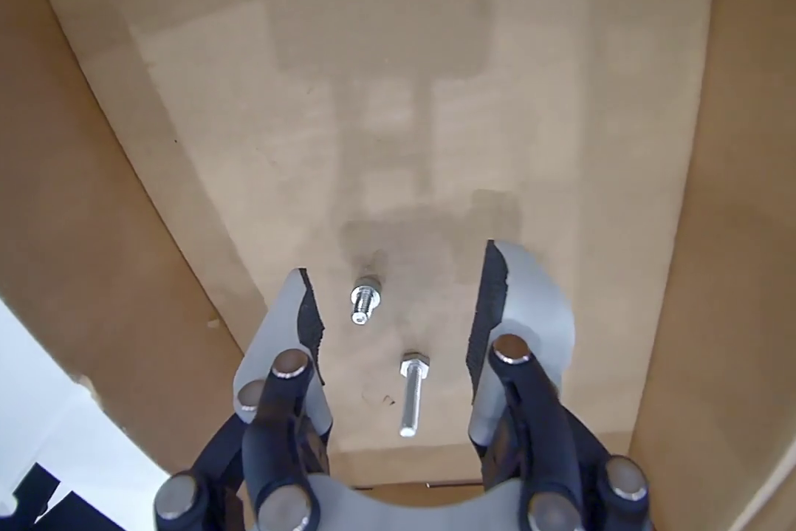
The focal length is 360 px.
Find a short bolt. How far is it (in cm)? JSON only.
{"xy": [364, 303], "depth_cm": 15.1}
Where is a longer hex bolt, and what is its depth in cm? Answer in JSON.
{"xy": [412, 394], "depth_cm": 16.5}
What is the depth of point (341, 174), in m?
0.132
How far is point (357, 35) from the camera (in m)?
0.108
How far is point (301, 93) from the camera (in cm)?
11.8
